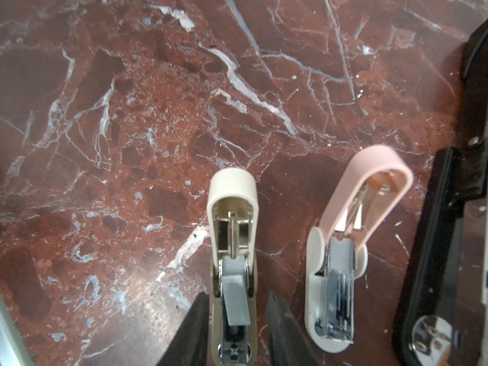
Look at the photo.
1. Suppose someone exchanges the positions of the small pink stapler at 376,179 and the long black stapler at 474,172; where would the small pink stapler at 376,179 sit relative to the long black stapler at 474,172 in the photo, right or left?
Right.
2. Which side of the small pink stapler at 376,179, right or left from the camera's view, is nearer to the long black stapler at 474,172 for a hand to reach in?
Right.
